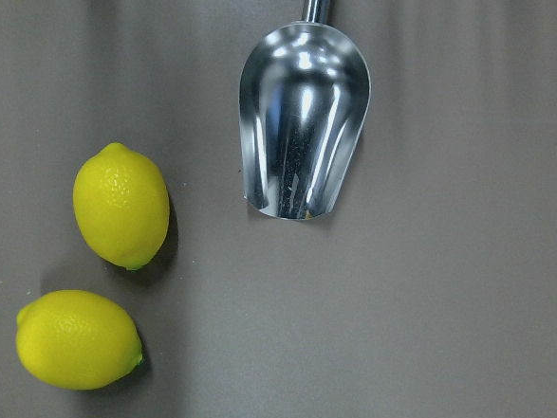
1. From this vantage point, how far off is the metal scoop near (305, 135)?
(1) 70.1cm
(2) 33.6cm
2
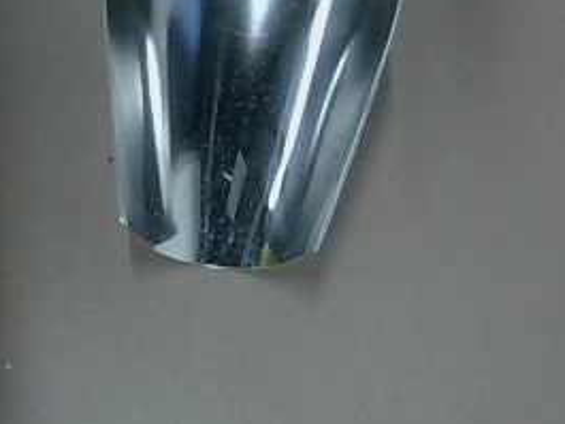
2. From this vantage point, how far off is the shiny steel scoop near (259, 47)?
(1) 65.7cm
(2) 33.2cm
2
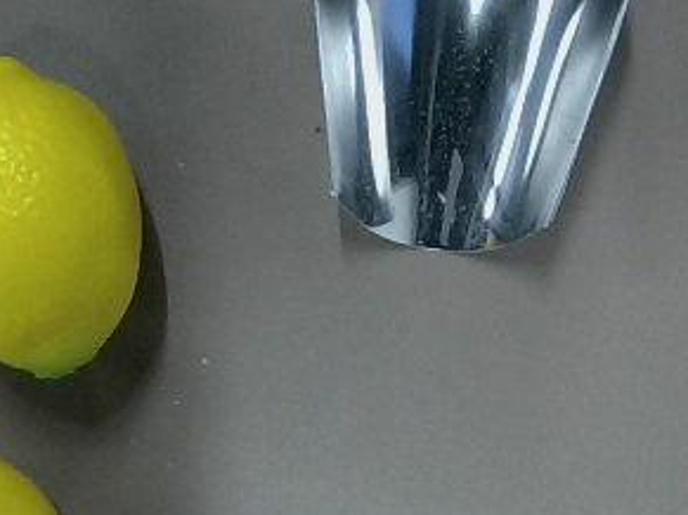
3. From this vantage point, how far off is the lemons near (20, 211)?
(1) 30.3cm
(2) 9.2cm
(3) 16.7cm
1
